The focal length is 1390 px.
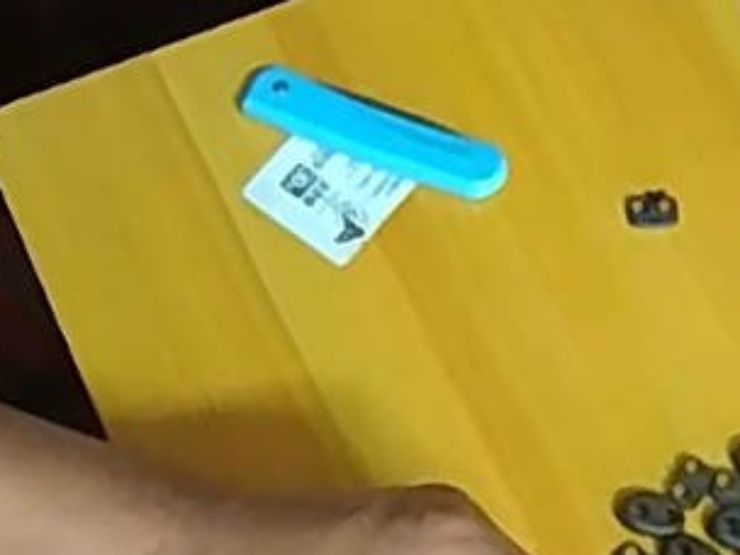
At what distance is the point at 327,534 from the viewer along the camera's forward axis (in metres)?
0.367

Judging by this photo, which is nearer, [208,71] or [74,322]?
[74,322]

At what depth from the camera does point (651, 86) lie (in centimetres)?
55.2

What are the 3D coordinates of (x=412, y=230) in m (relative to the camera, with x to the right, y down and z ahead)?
(0.015, -0.017, 0.529)

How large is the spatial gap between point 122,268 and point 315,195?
79 mm

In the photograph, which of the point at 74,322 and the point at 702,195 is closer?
the point at 74,322

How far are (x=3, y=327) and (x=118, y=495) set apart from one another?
409mm

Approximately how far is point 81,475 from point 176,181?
0.163m

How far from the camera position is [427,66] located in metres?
0.546

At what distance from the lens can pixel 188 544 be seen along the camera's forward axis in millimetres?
370

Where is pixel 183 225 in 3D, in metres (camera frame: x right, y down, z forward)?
(-0.069, -0.019, 0.512)

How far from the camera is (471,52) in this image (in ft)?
1.799

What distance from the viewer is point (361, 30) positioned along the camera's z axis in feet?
1.806

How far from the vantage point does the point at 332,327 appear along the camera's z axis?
51.0 cm

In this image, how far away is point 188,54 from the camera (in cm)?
54.2

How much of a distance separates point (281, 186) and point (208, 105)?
0.043 m

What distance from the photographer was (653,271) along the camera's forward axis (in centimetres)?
53.0

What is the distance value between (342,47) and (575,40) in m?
0.089

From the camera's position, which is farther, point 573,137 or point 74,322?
point 573,137

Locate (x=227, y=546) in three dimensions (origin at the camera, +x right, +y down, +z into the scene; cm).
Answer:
(-3.8, 7.2, 36.7)

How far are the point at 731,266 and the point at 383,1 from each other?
16.7 cm
